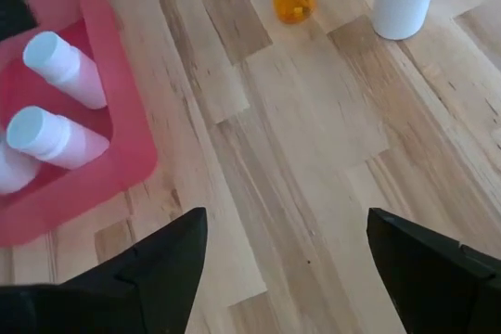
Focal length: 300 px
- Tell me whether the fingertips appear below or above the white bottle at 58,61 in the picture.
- below
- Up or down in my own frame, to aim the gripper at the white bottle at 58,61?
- up
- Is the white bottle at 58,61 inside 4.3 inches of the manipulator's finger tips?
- no
